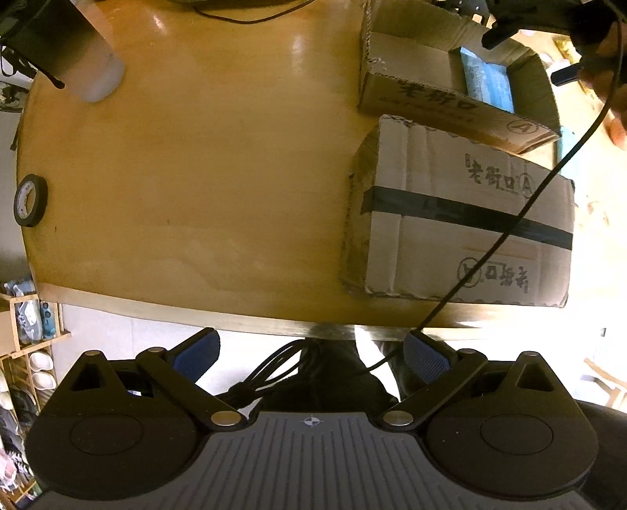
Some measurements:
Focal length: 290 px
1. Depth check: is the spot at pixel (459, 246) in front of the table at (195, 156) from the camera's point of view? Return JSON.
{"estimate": true}
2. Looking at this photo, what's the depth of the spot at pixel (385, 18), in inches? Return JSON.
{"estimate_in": 9.6}
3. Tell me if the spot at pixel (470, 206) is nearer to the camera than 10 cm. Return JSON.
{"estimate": false}
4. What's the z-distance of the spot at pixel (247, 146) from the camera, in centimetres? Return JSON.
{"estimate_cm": 27.3}
